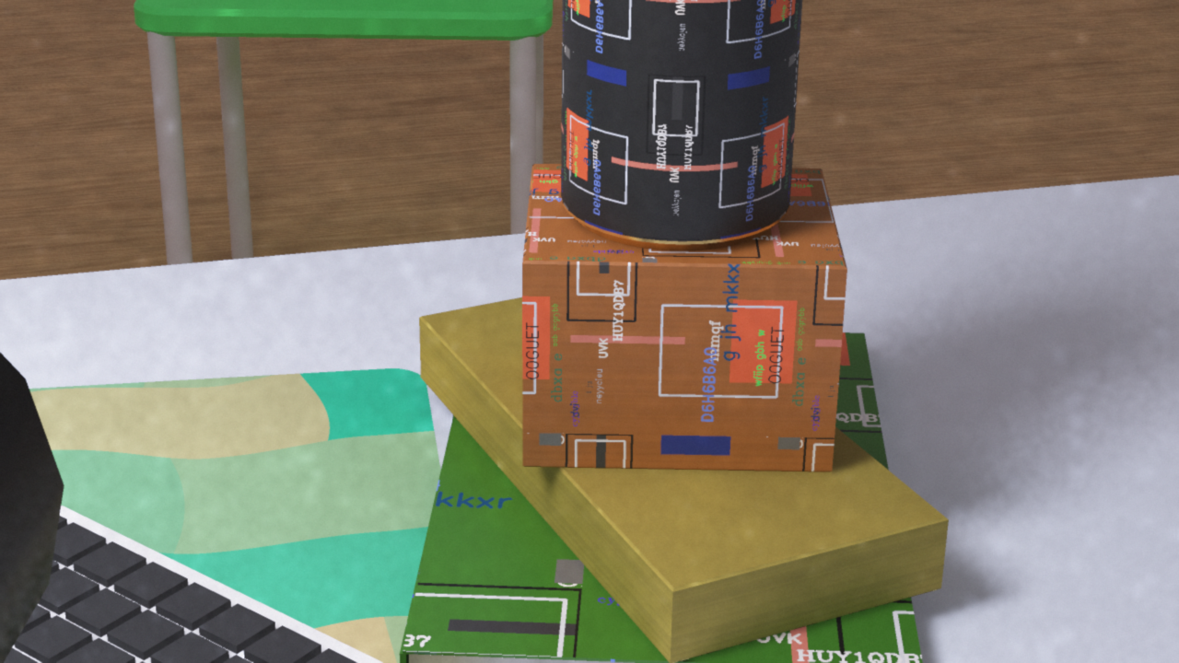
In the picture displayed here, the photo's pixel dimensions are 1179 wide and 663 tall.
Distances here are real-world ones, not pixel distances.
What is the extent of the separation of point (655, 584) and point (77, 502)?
0.725 feet

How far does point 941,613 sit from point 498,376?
17.4 cm

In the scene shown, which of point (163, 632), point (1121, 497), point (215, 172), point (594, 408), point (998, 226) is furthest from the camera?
point (215, 172)

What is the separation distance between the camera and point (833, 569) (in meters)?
0.61

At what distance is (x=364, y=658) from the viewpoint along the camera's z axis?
58.8 centimetres

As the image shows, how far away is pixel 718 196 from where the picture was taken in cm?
61.0

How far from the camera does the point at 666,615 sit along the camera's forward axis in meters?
0.59

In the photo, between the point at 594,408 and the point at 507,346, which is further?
the point at 507,346

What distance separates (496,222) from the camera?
274.8 cm

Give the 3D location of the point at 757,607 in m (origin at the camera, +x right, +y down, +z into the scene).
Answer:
(0.050, 0.083, 0.599)

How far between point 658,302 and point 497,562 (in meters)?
0.10

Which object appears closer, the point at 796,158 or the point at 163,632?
the point at 163,632

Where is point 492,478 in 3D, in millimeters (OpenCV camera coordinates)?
(-34, 51, 691)

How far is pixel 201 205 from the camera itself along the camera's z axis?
2.79 metres

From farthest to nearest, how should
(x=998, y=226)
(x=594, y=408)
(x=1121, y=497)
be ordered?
(x=998, y=226), (x=1121, y=497), (x=594, y=408)

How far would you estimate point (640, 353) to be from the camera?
62.5cm

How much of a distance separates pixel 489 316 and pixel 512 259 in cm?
14.1

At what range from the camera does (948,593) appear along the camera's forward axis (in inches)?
25.52

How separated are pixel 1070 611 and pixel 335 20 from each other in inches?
60.80

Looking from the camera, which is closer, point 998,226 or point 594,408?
point 594,408

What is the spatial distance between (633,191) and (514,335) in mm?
134

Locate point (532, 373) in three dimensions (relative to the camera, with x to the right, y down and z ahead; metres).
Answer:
(-0.018, 0.013, 0.628)

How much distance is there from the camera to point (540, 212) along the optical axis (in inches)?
25.47
